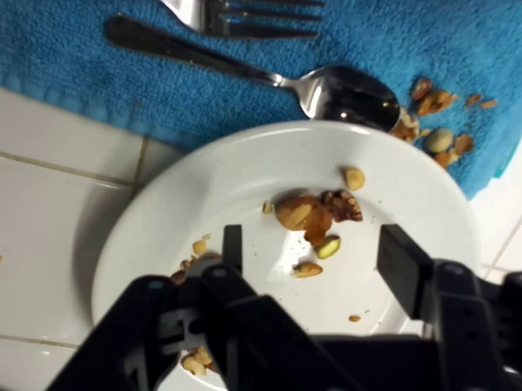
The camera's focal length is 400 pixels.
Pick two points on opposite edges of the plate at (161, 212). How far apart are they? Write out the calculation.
True size ≈ 18.9 cm
Opposite edges: (119, 218), (476, 234)
Size in the image = √((476 − 119)² + (234 − 218)²) = 357 px
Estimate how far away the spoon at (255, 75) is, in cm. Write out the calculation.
True size ≈ 13.5 cm
Opposite edges: (113, 43), (401, 108)
Size in the image = √((401 − 113)² + (108 − 43)²) = 295 px
Distance = focal length × true size / size in the image = 400 × 13.5 / 295 = 18.3 cm
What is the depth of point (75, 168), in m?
0.193
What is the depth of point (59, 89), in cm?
17.4
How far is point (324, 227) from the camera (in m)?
0.203
